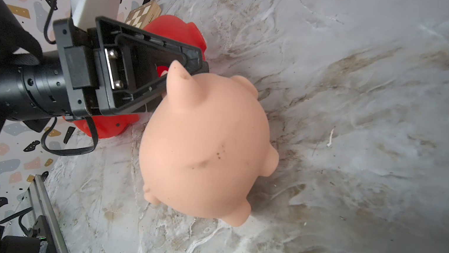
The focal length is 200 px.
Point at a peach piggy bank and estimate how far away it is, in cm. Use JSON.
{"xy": [208, 150], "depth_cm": 12.1}
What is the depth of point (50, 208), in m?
0.467
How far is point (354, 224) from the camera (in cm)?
14.9
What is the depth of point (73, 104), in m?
0.152
